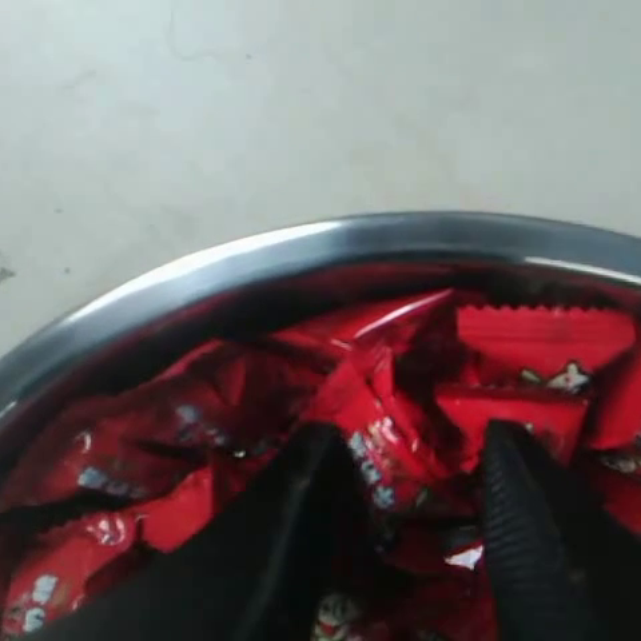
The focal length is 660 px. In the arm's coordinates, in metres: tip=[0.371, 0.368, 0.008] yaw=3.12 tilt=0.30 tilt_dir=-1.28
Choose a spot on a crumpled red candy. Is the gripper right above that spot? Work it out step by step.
Crumpled red candy: at (391, 433)
Spot straight below the gripper: (411, 466)
Gap right in the picture ≈ -0.002 m
Gap up in the picture ≈ 0.009 m
Picture right, in the arm's axes = (cos(yaw), sin(yaw)) = (cos(3.12), sin(3.12)) = (-1.000, 0.022)
Picture up, in the arm's axes = (-sin(yaw), cos(yaw)) = (-0.022, -1.000)
Move = gap right × picture right + gap up × picture up = -0.002 × (-1.000, 0.022) + 0.009 × (-0.022, -1.000) = (0.002, -0.009) m
Goal = tip + move = (0.371, 0.368) + (0.002, -0.009) = (0.373, 0.359) m
Distance to move = √(0.002² + (-0.009)²) = 0.009 m
Lined up (within 0.02 m)? 0.009 < 0.02, so yes
